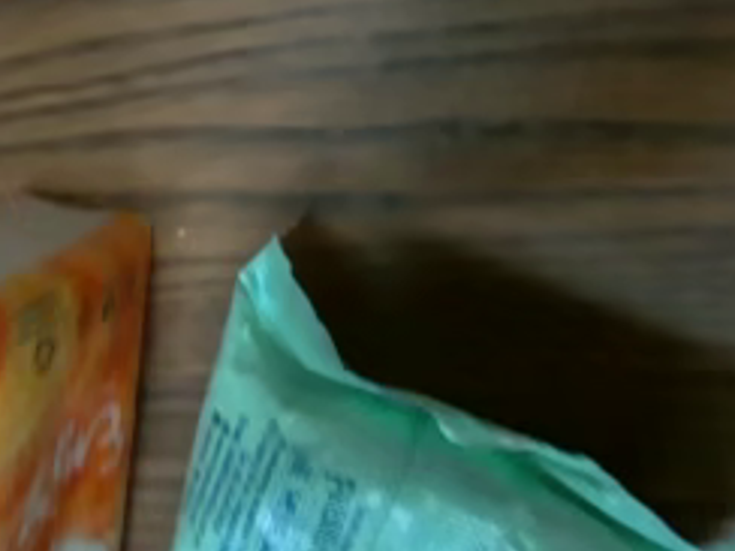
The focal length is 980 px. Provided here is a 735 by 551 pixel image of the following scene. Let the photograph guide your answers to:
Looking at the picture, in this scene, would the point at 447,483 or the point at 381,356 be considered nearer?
the point at 447,483

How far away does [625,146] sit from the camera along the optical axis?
0.13 metres

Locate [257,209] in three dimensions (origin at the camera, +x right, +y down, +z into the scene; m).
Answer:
(-0.016, -0.010, 0.143)

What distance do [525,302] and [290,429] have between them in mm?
38

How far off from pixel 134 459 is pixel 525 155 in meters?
0.08

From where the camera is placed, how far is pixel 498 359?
0.14 meters

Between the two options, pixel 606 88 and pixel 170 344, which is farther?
pixel 170 344

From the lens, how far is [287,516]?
0.13m

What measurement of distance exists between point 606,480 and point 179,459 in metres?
0.07

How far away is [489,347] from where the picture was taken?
14.2 cm

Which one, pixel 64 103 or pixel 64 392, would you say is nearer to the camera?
pixel 64 392

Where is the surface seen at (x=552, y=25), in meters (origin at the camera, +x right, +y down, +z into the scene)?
(0.023, -0.031, 0.129)

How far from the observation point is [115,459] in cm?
14.9

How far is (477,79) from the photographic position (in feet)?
0.43

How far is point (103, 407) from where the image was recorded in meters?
0.14

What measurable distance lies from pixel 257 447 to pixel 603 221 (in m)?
0.05

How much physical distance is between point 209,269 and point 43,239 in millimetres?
28

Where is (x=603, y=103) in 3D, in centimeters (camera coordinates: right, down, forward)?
(2.9, -2.2, 13.0)

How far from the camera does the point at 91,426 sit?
0.14 meters

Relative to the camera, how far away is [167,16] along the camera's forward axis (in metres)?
0.14
